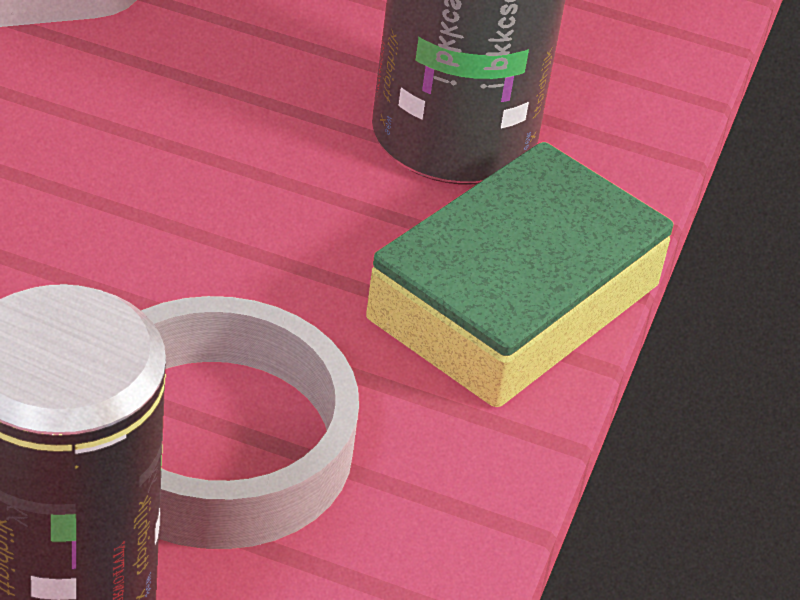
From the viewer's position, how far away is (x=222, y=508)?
646mm

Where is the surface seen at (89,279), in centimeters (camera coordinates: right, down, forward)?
(-11.1, -0.7, 74.3)

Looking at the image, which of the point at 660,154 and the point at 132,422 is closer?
the point at 132,422

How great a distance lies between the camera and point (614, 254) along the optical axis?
0.734 meters

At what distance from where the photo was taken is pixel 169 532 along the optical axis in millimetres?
656

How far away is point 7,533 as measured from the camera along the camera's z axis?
1.784 feet

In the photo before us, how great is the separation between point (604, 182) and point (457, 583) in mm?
178

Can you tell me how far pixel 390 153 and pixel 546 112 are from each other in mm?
76

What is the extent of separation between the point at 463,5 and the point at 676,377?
1.284 m

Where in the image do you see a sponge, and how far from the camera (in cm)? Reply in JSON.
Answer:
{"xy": [517, 272], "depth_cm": 72.2}

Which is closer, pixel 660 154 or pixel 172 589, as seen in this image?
pixel 172 589

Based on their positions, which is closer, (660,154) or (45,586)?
(45,586)

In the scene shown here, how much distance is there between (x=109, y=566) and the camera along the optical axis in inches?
21.90

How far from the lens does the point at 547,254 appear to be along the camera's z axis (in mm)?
730

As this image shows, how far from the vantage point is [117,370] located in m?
0.526

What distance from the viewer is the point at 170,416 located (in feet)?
2.292

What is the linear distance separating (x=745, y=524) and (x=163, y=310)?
1.241 meters

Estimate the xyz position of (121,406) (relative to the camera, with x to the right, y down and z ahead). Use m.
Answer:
(-0.070, 0.027, 0.520)
